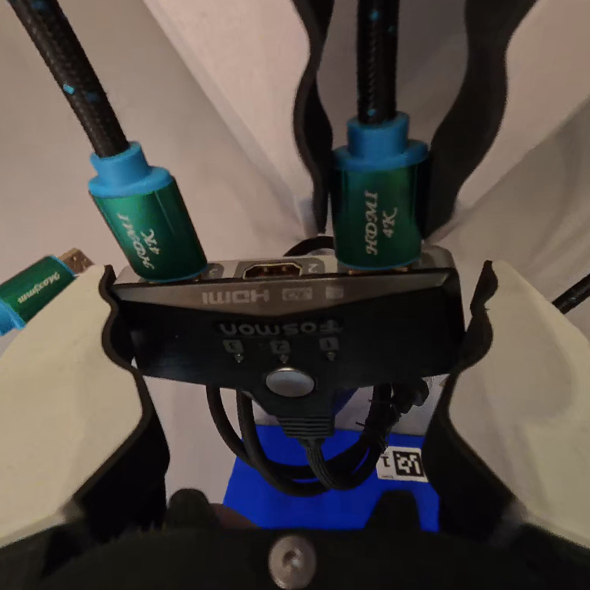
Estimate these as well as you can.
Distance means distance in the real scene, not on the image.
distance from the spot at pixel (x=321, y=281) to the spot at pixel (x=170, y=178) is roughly 4 cm
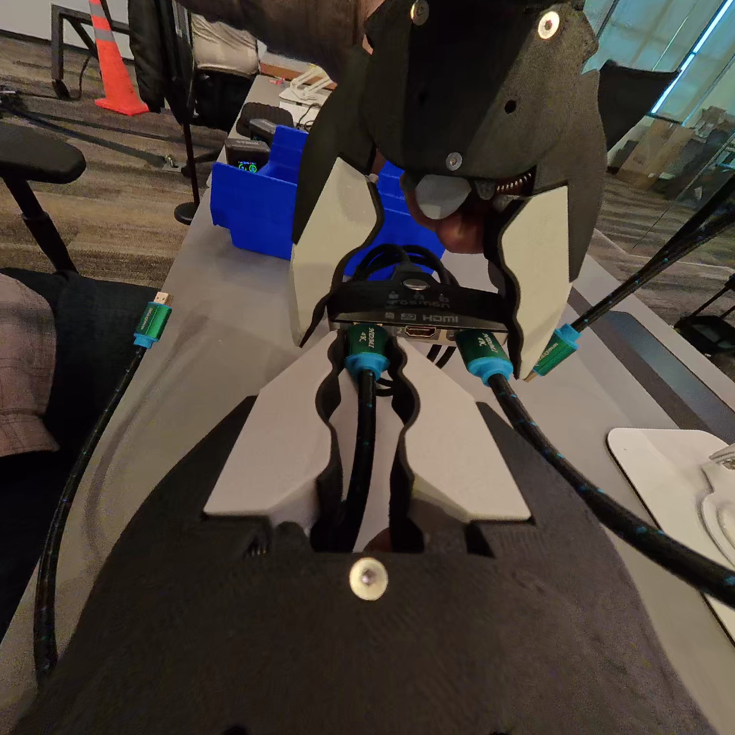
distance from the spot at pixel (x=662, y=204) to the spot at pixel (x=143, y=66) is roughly 584 cm
